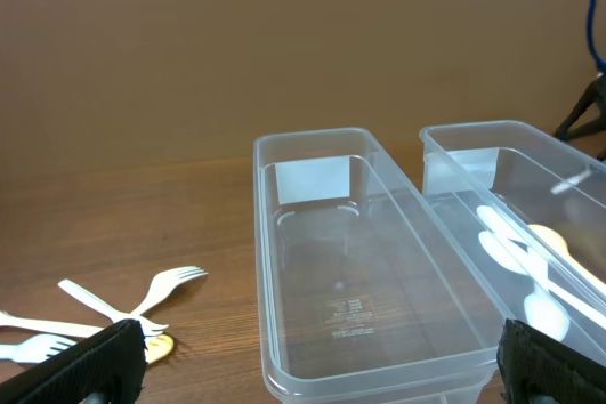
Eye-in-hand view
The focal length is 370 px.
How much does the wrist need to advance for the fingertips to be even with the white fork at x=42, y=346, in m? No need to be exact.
About 0.14 m
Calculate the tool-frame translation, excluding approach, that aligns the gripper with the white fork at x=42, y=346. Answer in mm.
Left by 221 mm / down by 154 mm
